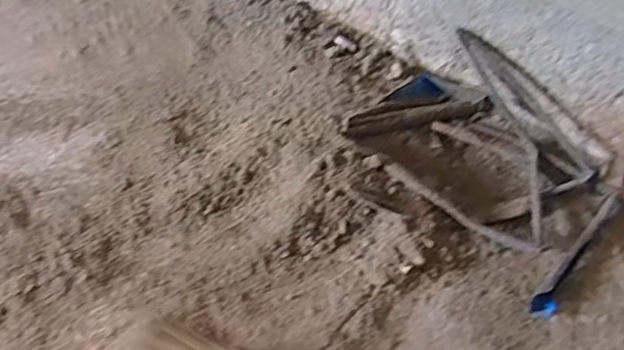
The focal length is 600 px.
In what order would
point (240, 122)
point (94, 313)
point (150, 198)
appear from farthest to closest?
point (240, 122) > point (150, 198) > point (94, 313)

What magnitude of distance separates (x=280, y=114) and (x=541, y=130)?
0.367 m

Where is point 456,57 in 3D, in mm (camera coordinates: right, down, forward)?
(203, -166, 849)

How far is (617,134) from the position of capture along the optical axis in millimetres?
805

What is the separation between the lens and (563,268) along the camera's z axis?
707 mm

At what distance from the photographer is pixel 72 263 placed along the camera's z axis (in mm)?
640

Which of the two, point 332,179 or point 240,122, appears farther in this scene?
point 240,122

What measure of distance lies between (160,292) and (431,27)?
509mm

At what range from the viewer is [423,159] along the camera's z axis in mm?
789

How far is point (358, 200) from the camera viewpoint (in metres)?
0.699

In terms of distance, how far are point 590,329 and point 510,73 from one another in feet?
1.119

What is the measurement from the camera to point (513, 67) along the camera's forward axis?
2.665 ft

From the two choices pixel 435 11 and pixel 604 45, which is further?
pixel 435 11

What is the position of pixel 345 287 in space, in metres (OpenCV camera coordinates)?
(0.037, 0.124, 0.662)

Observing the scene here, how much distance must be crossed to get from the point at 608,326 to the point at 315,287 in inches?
13.29

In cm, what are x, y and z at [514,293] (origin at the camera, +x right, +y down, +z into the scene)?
(23.4, 13.7, 69.4)

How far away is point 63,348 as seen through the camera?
0.584 m

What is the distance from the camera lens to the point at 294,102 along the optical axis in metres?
0.785

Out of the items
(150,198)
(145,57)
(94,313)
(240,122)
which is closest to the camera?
(94,313)

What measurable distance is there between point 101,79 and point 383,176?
0.411m

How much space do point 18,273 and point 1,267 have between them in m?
0.021

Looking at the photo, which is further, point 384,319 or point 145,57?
point 145,57

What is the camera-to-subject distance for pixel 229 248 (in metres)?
0.673
